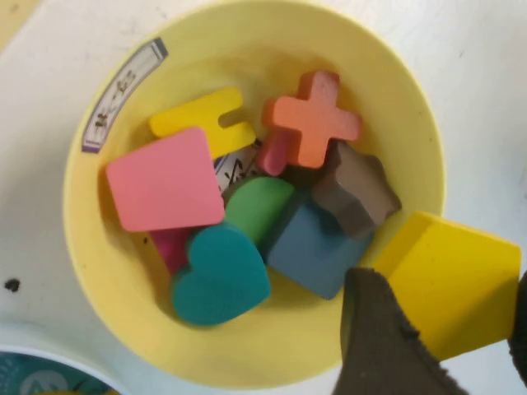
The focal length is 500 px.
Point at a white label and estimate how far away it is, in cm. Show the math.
Position in the image: (124, 91)
Edges: (81, 149), (160, 38)
Span in pixels = √((160 − 81)² + (149 − 38)²) = 136 px
True span ≈ 3.8 cm
Distance from the camera = focal length × true span ÷ span in pixels = 500 × 3.8 ÷ 136 = 14.0 cm
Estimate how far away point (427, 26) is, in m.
0.213
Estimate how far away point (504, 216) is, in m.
0.236
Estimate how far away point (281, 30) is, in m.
0.157
